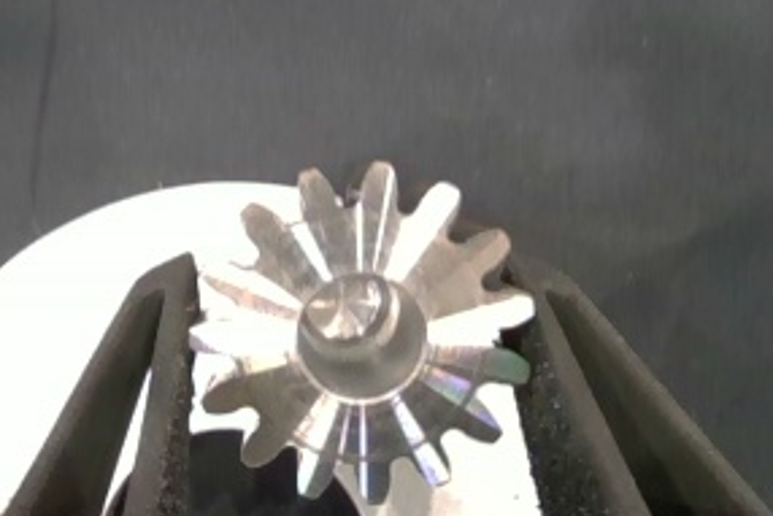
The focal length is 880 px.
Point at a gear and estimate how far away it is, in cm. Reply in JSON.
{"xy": [358, 320], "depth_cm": 10.7}
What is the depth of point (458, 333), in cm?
10.6
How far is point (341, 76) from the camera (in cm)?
15.9
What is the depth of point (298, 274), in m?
0.11
